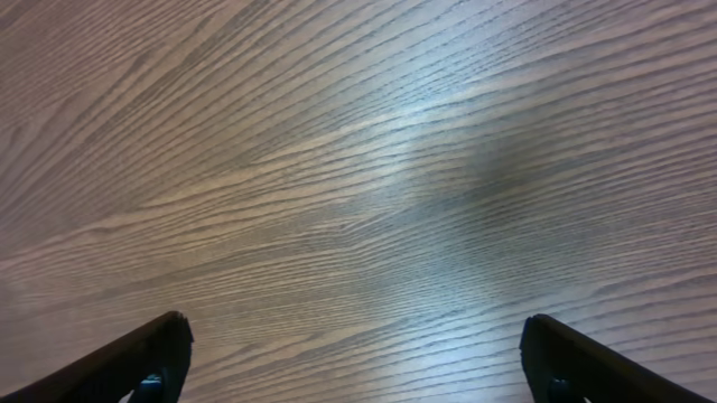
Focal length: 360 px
The estimated depth of point (134, 214) from the camera is 36 centimetres.
Relative to the camera, point (102, 102) sits at a depth of 34 centimetres.
Point (156, 47) has a depth from the camera of 31 centimetres.
Between point (550, 328) and point (691, 260), the object deeper in the scene is point (691, 260).
